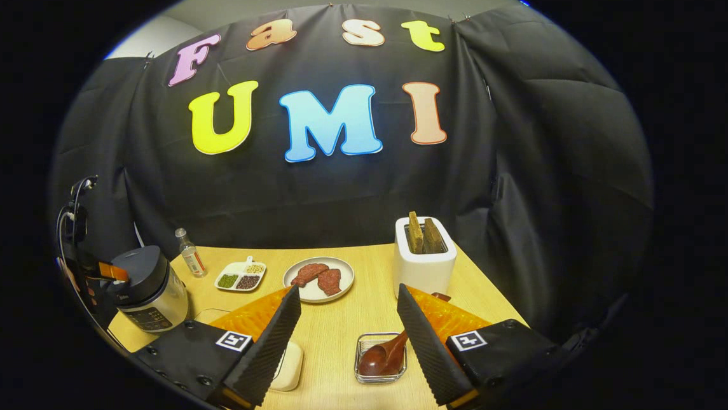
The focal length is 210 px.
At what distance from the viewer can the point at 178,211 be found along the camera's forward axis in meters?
0.696

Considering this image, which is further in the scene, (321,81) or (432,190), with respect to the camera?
(432,190)

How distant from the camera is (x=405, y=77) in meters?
0.734

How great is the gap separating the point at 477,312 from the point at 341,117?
837 millimetres

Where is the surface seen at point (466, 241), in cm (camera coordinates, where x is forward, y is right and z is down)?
(88.2, 49.3, 19.6)

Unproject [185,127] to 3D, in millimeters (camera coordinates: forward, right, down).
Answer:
(611, -827, -419)

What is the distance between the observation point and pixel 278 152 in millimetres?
726

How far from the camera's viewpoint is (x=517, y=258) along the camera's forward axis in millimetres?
667

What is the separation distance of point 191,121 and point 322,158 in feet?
2.271

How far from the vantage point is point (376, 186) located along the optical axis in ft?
2.680

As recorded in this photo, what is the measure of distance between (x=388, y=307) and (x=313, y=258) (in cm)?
30.5

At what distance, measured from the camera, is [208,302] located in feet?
1.310

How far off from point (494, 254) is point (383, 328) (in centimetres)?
72.7

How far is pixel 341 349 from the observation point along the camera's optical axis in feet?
1.020

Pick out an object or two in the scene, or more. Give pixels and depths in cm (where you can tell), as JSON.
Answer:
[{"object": "wire basket", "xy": [380, 375]}, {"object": "small bottle", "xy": [186, 254], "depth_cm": 47.7}, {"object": "rice cooker", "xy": [147, 288]}, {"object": "table", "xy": [336, 327], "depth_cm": 37.5}, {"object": "divided dish", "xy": [239, 277], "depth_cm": 52.1}, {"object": "plate", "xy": [318, 279], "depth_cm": 52.8}]

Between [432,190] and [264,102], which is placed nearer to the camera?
[264,102]

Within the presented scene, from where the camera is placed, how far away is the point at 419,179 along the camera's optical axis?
84.6cm
